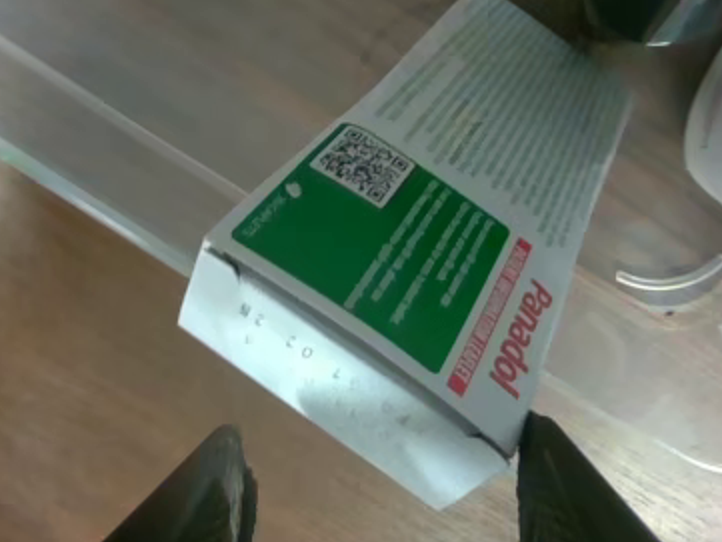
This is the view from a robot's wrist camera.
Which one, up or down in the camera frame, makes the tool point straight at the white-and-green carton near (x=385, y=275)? up
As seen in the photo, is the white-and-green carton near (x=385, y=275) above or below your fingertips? above
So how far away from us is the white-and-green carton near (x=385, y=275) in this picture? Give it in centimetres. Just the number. 9.7
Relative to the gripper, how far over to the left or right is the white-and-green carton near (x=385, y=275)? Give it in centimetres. right: 0.5
